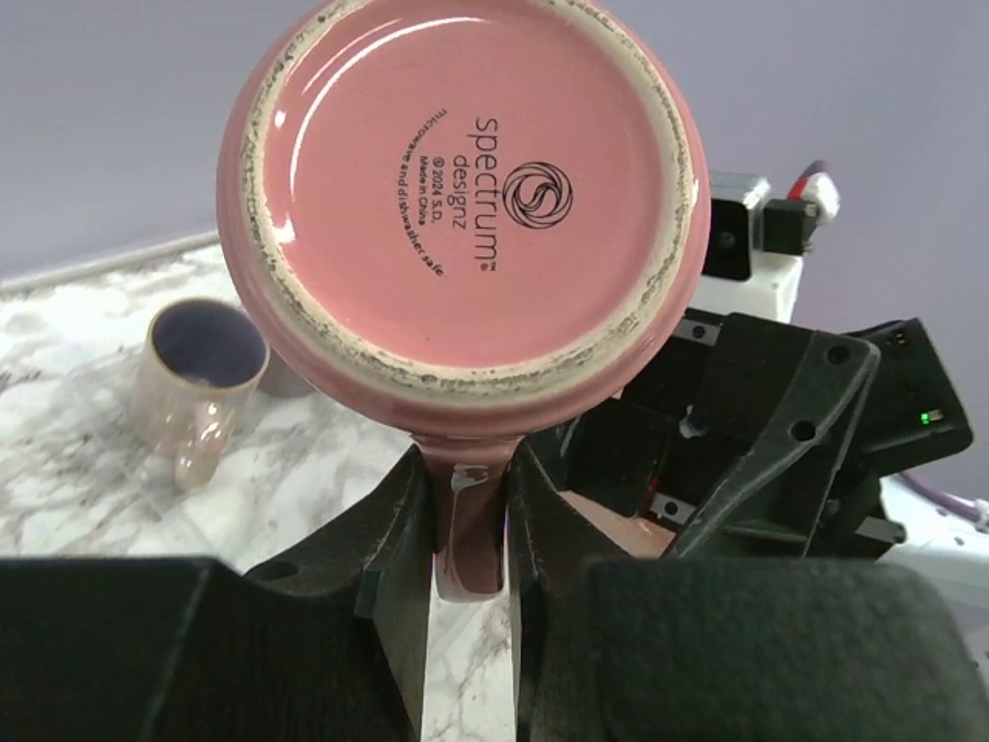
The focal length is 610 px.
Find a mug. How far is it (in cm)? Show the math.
Location: (465, 194)
Opposite edges: (301, 372), (687, 110)
Apparent size = sqrt((687 - 301)^2 + (372 - 110)^2) = 467 px
Physical size ≈ 7.7 cm
Distance from the camera = focal length * physical size / apparent size = 610 * 7.7 / 467 = 10.1 cm
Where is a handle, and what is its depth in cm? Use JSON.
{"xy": [201, 449], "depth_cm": 43.7}
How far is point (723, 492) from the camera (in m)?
0.201
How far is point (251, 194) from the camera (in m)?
0.094
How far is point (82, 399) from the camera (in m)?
0.492
